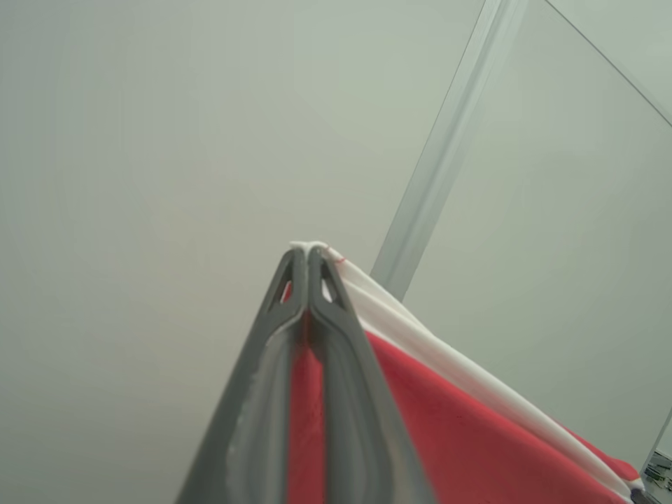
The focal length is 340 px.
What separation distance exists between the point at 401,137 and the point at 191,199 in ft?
0.97

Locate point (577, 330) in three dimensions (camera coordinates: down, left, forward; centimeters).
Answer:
(15.6, -47.9, 73.3)

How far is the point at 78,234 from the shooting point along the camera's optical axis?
0.34 meters

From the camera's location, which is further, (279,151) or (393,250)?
(393,250)

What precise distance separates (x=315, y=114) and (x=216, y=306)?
273 millimetres

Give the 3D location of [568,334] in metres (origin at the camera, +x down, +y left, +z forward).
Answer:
(0.163, -0.454, 0.723)

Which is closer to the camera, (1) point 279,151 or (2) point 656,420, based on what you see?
(1) point 279,151

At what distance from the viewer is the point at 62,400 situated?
357mm

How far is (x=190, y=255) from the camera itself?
394 millimetres

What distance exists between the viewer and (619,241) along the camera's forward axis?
73.6 centimetres

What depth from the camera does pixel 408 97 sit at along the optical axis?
0.48 m

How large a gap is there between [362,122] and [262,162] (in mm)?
145

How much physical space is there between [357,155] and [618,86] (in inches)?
20.10

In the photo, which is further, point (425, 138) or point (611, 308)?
point (611, 308)

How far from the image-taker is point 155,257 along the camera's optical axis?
376mm

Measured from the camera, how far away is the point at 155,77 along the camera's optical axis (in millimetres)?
338

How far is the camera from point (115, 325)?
37.1 cm

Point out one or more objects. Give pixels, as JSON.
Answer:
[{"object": "garment", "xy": [461, 434]}]
